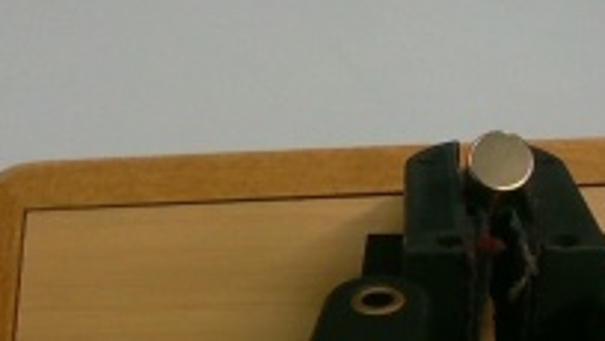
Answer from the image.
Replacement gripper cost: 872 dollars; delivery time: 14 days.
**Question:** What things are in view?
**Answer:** Dark gripper jaws, a shiny round metal piece, a wooden board with a border, and a pale grey background

**Question:** If you stretched a string from the small round metal knob at [496, 161] straight to the point at [206, 10], how long would it be?
**Answer:** 260 millimeters

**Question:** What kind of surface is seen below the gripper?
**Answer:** A light wooden board with a darker wood border

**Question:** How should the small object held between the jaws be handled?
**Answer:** Keep a steady, firm grip on the shiny round metal piece so that it doesn't slip out.

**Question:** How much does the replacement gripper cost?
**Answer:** The replacement gripper costs 872 dollars.

